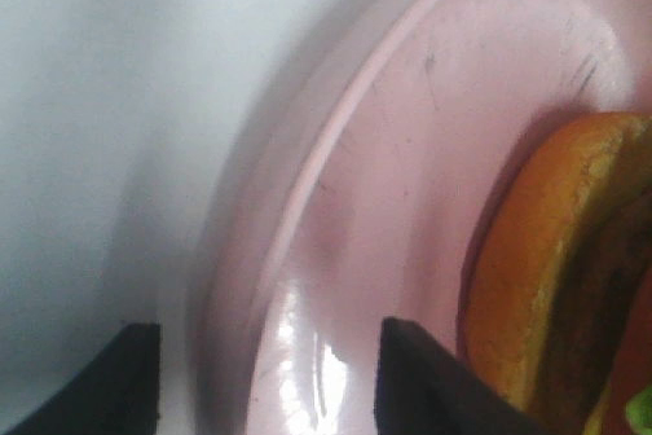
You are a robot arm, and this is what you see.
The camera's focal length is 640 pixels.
<question>displacement to the round pink plate near (x=373, y=175), fingertip origin, gripper axes
Measure in inches. Use a full sentence.</question>
<answer>From the current fingertip position, the round pink plate near (x=373, y=175) is reached by moving 1.0in right, 0.9in up and 1.7in forward.</answer>
<question>fingertips to the burger near (x=580, y=278) under 6in? True or false?</question>
<answer>True</answer>
